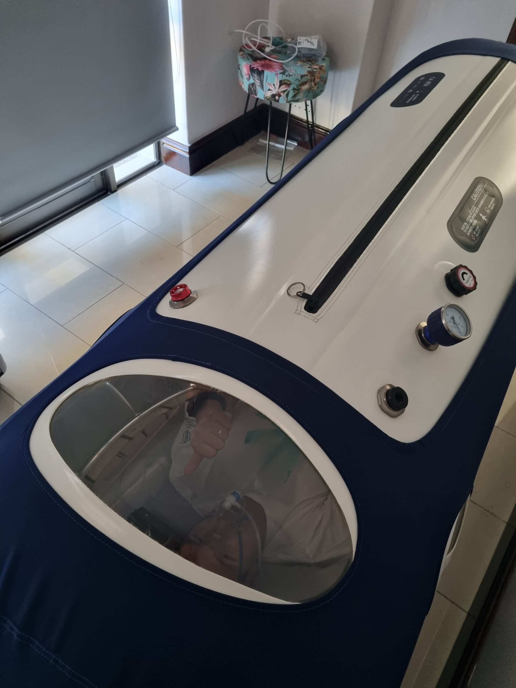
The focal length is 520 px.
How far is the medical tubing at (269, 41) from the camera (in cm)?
223.5
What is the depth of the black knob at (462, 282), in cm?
97.7
